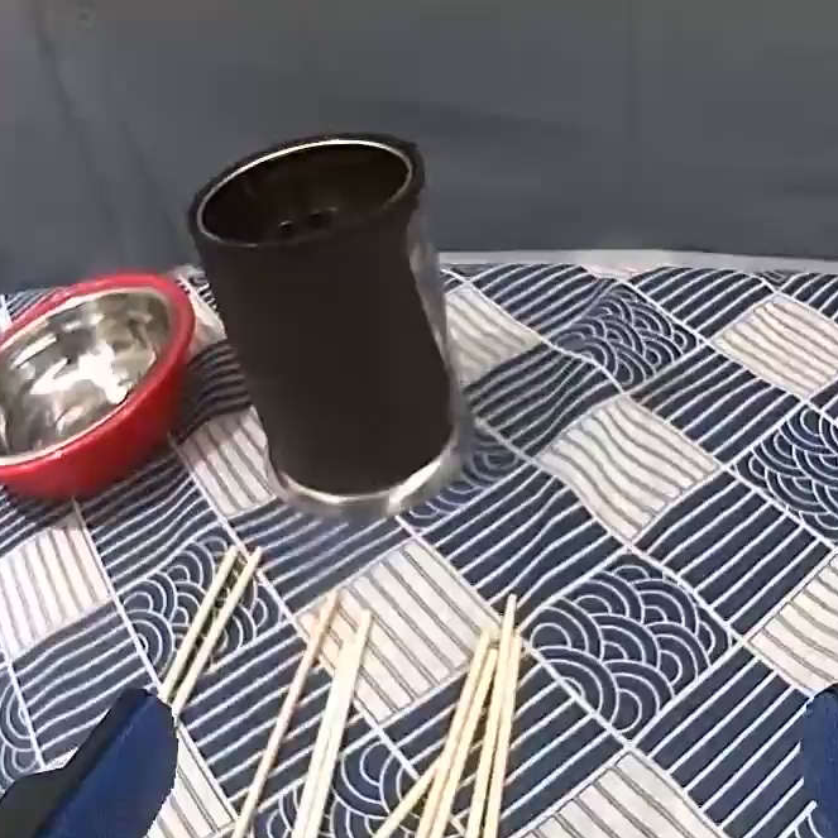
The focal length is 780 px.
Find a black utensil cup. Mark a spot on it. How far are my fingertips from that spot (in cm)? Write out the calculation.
Where the fingertips would meet: at (484, 692), depth ~ 12.9 cm
Black utensil cup: at (315, 254), depth ~ 29.3 cm
Forward = object depth - fingertip depth = 29.3 - 12.9 = 16.4 cm
Right of the fingertips ~ -6.5 cm
Down from the fingertips ~ -12.4 cm
Distance = sqrt(forward**2 + right**2 + down**2) = sqrt(16.4**2 + (-6.5)**2 + (-12.4)**2) = 21.6 cm
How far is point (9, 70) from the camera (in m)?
0.446
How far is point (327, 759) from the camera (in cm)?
30.8
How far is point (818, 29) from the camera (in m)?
0.370
